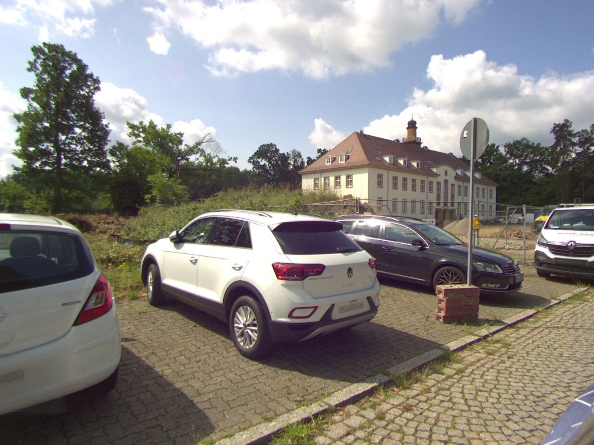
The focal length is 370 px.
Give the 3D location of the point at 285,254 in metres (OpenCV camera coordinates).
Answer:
(-0.12, 0.32, 3.84)

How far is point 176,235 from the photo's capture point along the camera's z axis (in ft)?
17.1

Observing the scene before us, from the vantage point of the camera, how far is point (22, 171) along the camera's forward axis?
145 ft

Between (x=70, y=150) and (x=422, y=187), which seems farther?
(x=422, y=187)

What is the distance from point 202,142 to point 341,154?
25611 mm

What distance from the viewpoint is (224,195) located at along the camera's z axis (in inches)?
1040

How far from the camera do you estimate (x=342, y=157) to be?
210ft

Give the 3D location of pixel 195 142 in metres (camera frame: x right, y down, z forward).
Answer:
(-19.45, -14.67, 70.19)

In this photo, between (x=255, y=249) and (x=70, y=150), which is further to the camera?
(x=70, y=150)

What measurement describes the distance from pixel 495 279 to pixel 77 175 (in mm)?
52633

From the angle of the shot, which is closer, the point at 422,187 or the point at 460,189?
the point at 422,187

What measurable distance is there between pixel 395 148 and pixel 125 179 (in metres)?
48.7

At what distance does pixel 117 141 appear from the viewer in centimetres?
5057

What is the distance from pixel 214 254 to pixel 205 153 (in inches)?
2729

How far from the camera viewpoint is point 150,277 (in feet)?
19.7

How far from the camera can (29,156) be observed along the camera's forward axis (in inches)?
1783

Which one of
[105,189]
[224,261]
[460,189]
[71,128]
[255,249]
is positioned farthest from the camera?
[460,189]

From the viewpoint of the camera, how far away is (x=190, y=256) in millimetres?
4980

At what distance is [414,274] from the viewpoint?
7558 millimetres

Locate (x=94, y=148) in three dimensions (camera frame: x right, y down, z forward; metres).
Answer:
(-27.45, -9.70, 49.52)

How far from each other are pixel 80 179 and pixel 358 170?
40.6 meters

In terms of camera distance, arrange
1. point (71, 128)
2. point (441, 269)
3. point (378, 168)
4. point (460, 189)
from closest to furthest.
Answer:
1. point (441, 269)
2. point (71, 128)
3. point (378, 168)
4. point (460, 189)

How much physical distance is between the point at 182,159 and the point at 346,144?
99.2 feet
